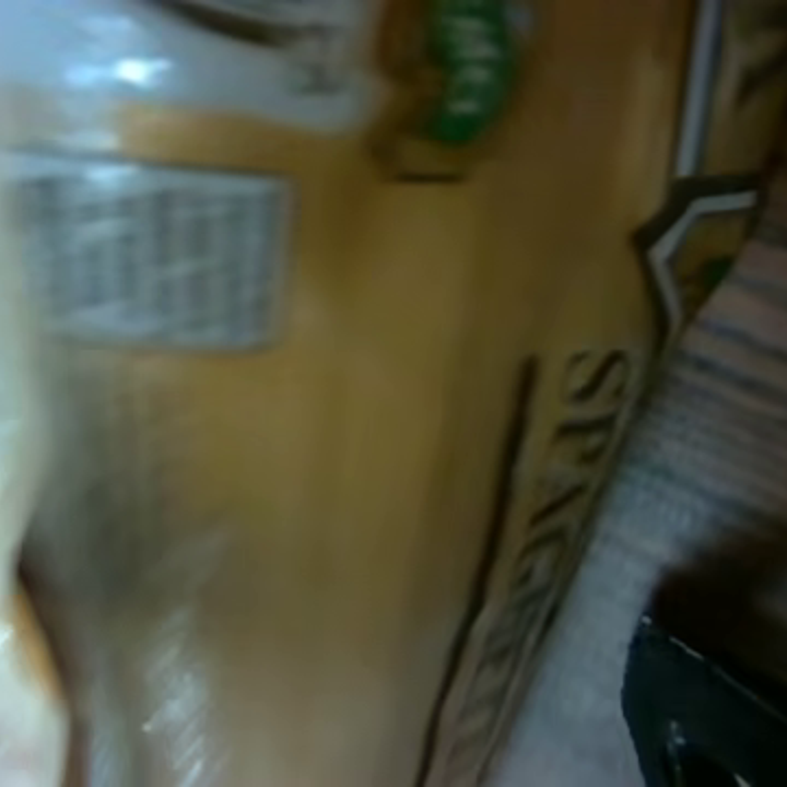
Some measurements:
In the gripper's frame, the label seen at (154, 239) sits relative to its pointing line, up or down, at 2.4 inches up.
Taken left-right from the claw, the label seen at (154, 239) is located 0.4 inches left.
